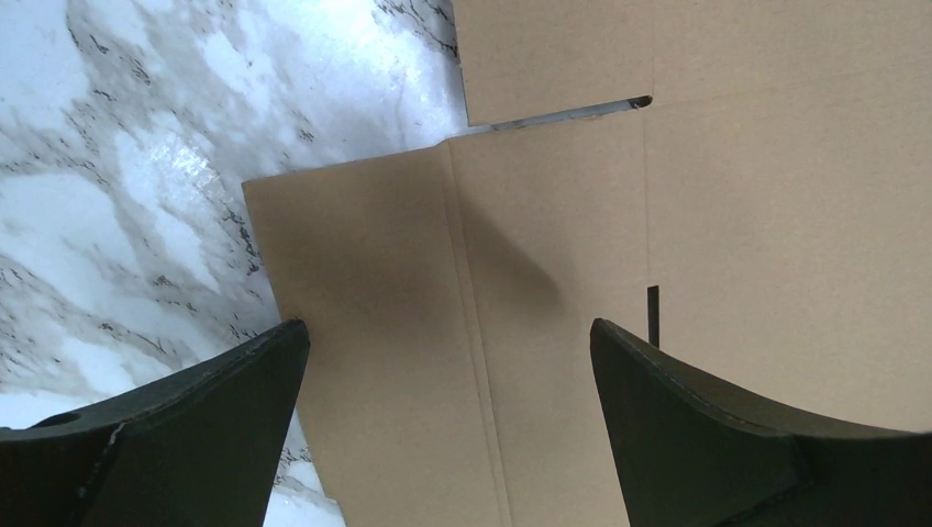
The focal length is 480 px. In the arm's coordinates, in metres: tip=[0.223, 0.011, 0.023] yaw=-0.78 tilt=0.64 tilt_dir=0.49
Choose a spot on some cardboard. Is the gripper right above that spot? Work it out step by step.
Cardboard: at (739, 194)
Spot straight below the gripper: (440, 314)
Gap right in the picture: about 0.107 m
Gap up in the picture: about 0.038 m
Picture right, in the arm's axes = (cos(yaw), sin(yaw)) = (cos(-0.78), sin(-0.78)) = (0.711, -0.703)
Picture up, in the arm's axes = (-sin(yaw), cos(yaw)) = (0.703, 0.711)
Move = gap right * picture right + gap up * picture up = 0.107 * (0.711, -0.703) + 0.038 * (0.703, 0.711) = (0.103, -0.048) m
Goal = tip + move = (0.223, 0.011) + (0.103, -0.048) = (0.326, -0.037) m
Length of the move = sqrt(0.103^2 + (-0.048)^2) = 0.114 m
Lined up (within 0.02 m)? 0.114 >= 0.02, so no
